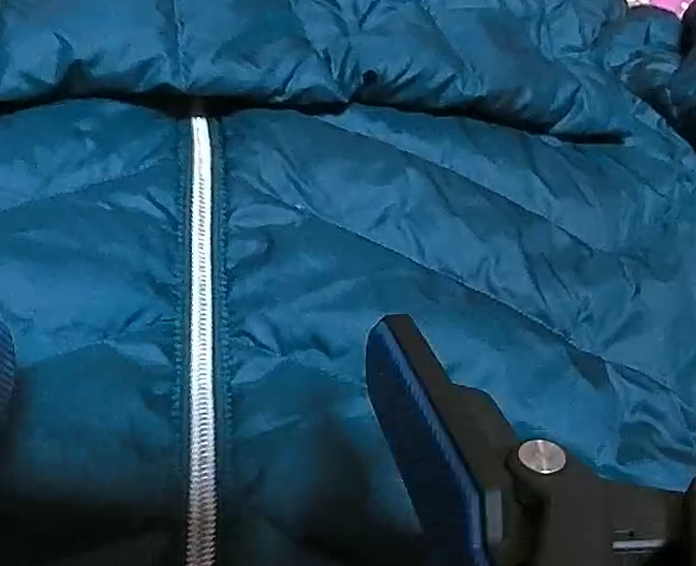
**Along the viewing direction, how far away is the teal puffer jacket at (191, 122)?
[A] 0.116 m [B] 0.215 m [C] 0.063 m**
B

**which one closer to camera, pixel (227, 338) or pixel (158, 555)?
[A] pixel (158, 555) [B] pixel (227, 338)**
A

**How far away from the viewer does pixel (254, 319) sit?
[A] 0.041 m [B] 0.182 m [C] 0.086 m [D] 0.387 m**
B

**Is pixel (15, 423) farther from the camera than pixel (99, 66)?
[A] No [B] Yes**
A

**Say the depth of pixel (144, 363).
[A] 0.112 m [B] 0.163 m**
B

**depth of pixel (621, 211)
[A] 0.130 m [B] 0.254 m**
B

